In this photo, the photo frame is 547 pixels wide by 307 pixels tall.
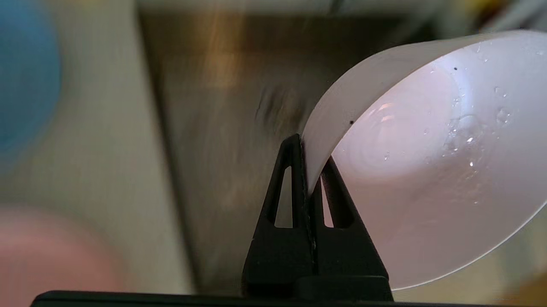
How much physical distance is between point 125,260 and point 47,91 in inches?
6.94

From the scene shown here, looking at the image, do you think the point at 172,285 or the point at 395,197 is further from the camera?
the point at 172,285

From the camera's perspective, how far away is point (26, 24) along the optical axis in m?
0.264

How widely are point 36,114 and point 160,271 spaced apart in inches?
7.33

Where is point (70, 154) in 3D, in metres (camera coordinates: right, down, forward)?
(-0.188, -0.003, 0.252)

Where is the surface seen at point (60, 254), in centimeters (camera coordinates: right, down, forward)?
(-18.7, 8.4, 23.8)

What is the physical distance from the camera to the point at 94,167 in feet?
0.841

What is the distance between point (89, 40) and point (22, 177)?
0.146m

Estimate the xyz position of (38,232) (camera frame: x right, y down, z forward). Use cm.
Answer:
(-20.3, 6.4, 23.4)

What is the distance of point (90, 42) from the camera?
0.279m

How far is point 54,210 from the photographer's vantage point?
9.46 inches

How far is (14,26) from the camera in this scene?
0.261m

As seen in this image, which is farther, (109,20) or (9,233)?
(109,20)

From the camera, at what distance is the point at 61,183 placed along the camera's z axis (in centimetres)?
24.6

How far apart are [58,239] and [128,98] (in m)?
0.145

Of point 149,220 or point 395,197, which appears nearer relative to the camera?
point 395,197

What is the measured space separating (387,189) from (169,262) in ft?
0.706

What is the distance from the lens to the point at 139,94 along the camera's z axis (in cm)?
28.6

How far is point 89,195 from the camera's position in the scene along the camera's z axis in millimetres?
251

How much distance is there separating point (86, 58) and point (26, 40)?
0.052m

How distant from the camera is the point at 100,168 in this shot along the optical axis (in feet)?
0.848
